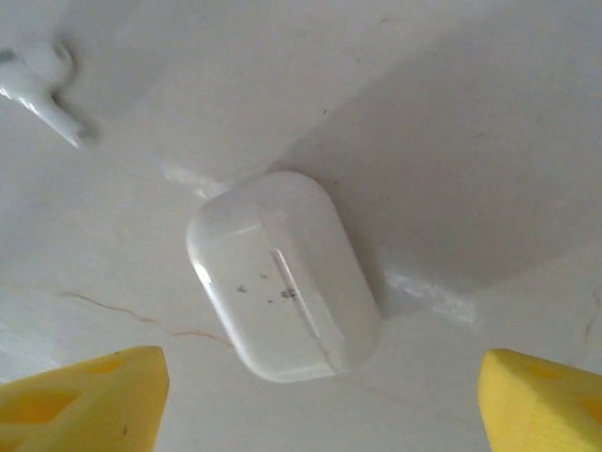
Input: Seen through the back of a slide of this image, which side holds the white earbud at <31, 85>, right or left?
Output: right
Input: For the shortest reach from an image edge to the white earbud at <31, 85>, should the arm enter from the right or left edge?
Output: left
